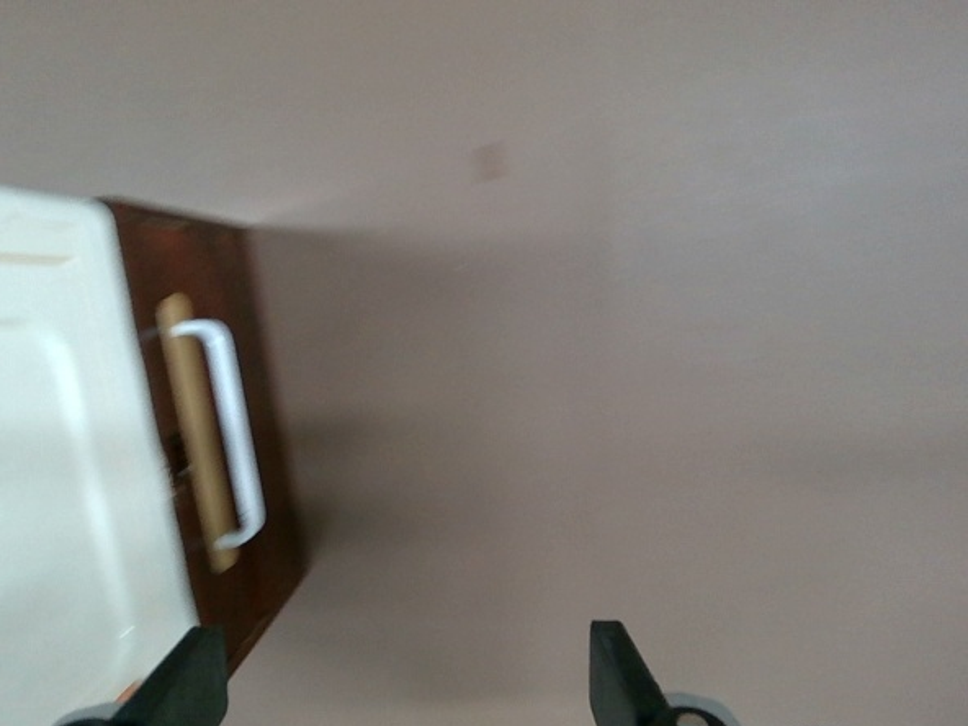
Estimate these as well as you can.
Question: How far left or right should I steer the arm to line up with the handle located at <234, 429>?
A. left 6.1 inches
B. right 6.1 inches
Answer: A

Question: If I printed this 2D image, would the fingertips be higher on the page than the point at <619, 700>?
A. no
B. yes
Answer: B

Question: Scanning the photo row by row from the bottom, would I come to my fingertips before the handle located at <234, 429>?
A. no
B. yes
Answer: B

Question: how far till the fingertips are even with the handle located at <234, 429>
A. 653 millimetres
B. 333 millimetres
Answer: B

